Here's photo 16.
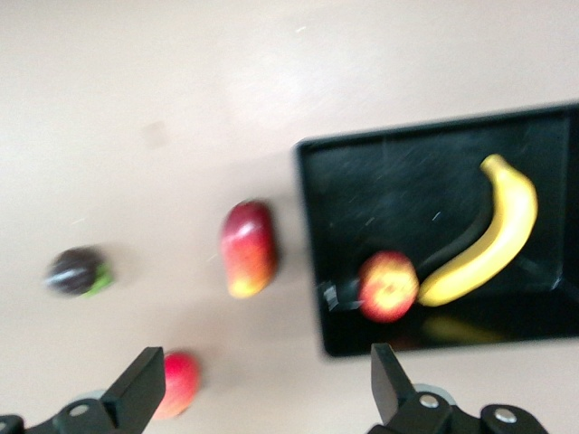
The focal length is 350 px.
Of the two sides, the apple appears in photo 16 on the right.
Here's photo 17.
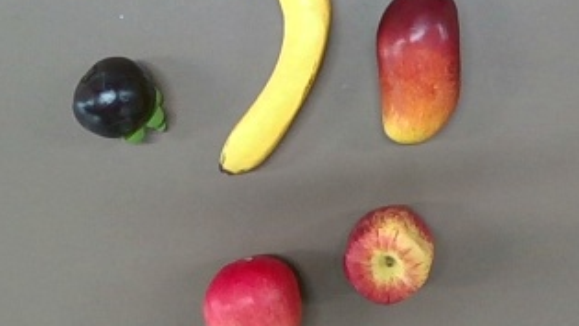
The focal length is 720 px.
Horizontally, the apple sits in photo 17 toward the right.
